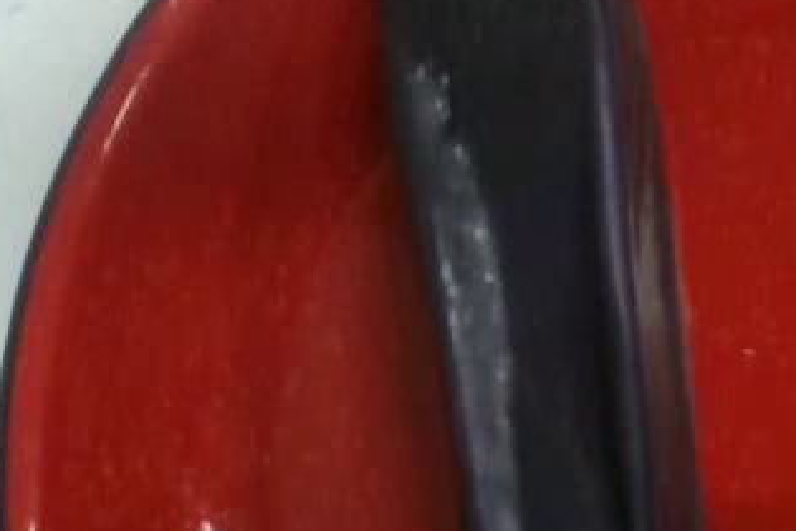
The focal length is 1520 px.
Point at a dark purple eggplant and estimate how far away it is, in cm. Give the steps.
Pixel: (519, 82)
Endpoints: (448, 378), (683, 345)
Size in the image = sqrt((683 - 448)**2 + (378 - 345)**2) = 237 px
Real size ~ 3.6 cm
Depth = focal length * real size / size in the image = 1520 * 3.6 / 237 = 23.1 cm
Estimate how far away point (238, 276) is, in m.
0.256
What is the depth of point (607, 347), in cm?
22.7
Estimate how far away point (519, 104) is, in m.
0.233
